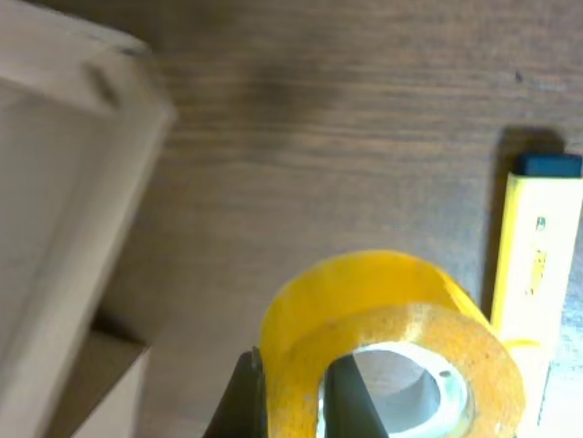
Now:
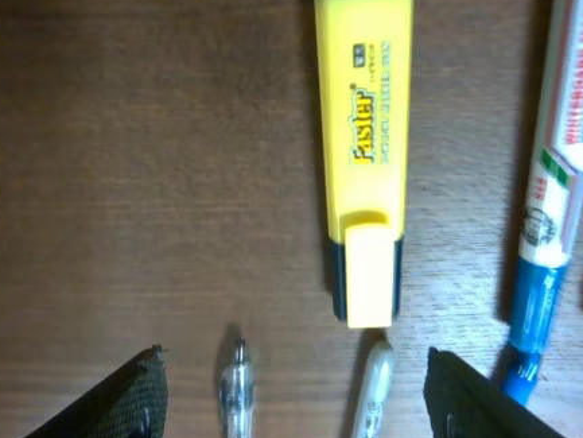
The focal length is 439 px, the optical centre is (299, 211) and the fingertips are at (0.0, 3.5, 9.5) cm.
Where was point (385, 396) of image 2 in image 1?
out of view
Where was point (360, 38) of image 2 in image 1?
[544, 213]
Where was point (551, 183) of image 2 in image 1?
out of view
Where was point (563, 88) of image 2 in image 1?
out of view
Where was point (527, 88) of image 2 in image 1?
out of view
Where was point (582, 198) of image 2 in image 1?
out of view
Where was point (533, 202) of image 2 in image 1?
out of view
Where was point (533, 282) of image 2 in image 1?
out of view
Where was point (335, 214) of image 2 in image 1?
[501, 328]
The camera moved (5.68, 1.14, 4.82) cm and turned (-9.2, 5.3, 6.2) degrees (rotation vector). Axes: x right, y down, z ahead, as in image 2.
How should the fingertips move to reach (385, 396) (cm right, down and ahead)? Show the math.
Match in image 1: out of view, so can't triangulate
Depth ≈ 18.2 cm
Right of the camera = (x - centre x) * depth / focal length = (385 - 299) * 18.2 / 439 = 3.6 cm
Down from the camera = (y - centre y) * depth / focal length = (396 - 211) * 18.2 / 439 = 7.7 cm
Offset = (right, down, depth) - fingertips = (3.6, 7.7, 18.2) - (0.0, 3.5, 9.5) = (3.6, 4.2, 8.7) cm
Is that point where the fingertips would close? no
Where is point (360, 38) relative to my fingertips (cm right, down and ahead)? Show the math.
Match in image 1: (544, 213)
Lens distortion: small
Corrected for the turn = (544, 213) rotated by (9.2, -5.3, -6.2) degrees = (492, 120)
Parallax in x = 492 - 360 = 132 px
Pixels from centre = 492 - 299 = 193 px
Depth = (focal length * move right - pixels from centre * move ahead) / parallax = (439 * 5.68 - 193 * 4.82) / 132 = (2493.52 - 930.26) / 132 = 1563.26 / 132 = 11.8 cm
Right of the camera = (x - centre x) * depth / focal length = (360 - 299) * 11.8 / 439 = 1.6 cm
Down from the camera = (y - centre y) * depth / focal length = (38 - 211) * 11.8 / 439 = -4.7 cm
Offset = (right, down, depth) - fingertips = (1.6, -4.7, 11.8) - (0.0, 3.5, 9.5) = (1.6, -8.2, 2.3) cm
Is that point where the fingertips would close? no
